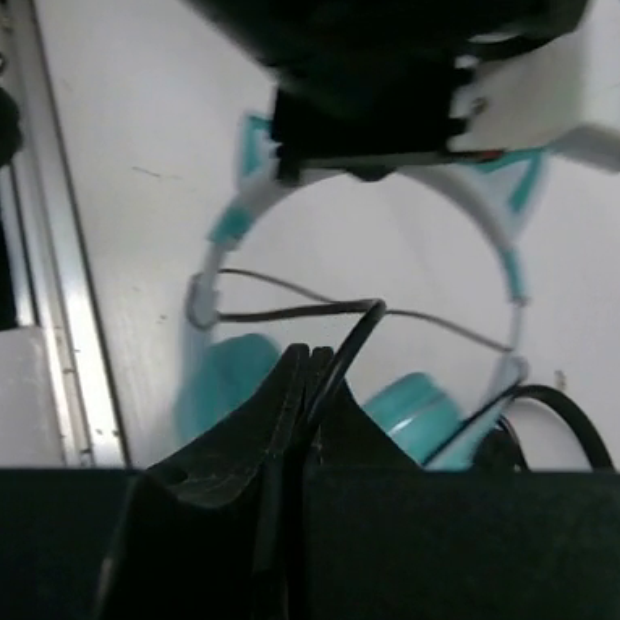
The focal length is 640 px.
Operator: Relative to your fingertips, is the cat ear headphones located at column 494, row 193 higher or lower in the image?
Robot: In the image, the cat ear headphones located at column 494, row 193 appears higher than the fingertips.
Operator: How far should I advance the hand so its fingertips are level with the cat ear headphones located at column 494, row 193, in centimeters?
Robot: The cat ear headphones located at column 494, row 193: 15.1 centimeters.
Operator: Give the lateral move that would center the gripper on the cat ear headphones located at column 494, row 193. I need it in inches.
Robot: I'd say 3.3 inches to the right.
